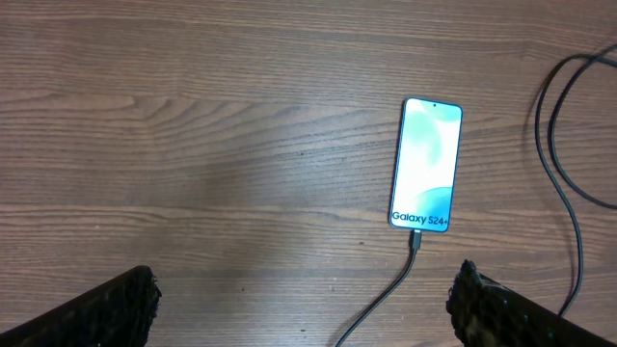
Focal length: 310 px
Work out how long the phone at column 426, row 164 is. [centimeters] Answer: 16
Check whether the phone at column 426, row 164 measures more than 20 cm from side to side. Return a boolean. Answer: False
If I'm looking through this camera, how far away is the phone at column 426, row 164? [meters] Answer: 0.38
